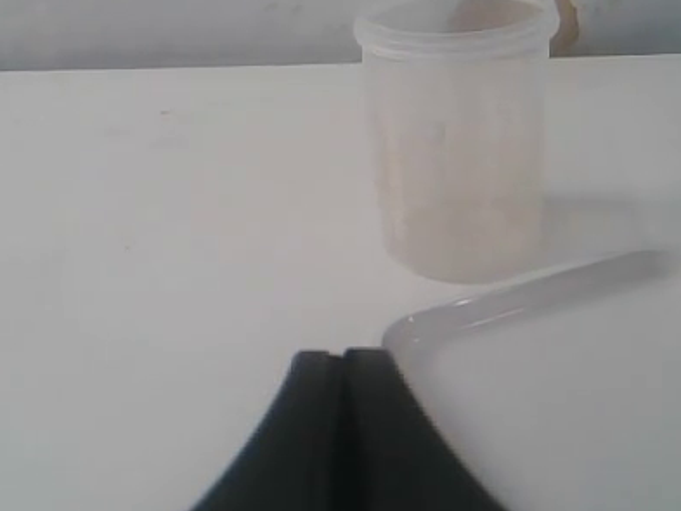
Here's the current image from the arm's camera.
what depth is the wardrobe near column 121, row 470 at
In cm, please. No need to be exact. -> Not in frame.
Which one is farther, camera-wise: point column 179, row 32 or point column 286, row 255? -> point column 179, row 32
Estimate depth: point column 383, row 227. In cm, please. No need to be exact. -> 48
Can the camera see the tray right now? (yes/no) -> Yes.
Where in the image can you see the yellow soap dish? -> Not in this picture.
